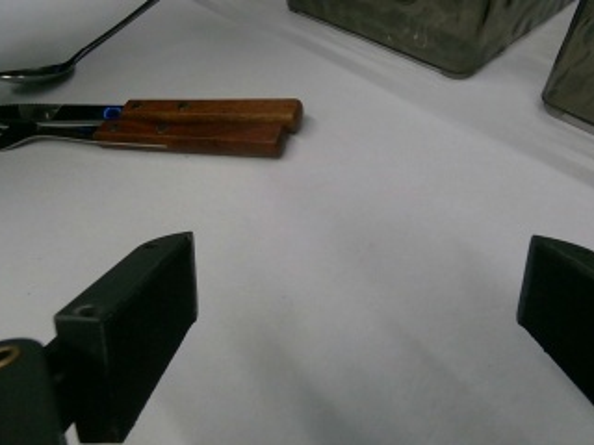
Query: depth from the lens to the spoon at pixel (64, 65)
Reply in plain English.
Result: About 267 mm from the camera.
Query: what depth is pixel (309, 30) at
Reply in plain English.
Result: It's about 264 mm away.
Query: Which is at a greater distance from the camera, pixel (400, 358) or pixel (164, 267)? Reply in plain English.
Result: Pixel (400, 358), I'd say.
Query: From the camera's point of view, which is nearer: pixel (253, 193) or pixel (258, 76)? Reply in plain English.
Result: Pixel (253, 193) is nearer the lens.
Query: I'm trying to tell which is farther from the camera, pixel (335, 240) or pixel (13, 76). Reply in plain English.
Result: I think pixel (13, 76).
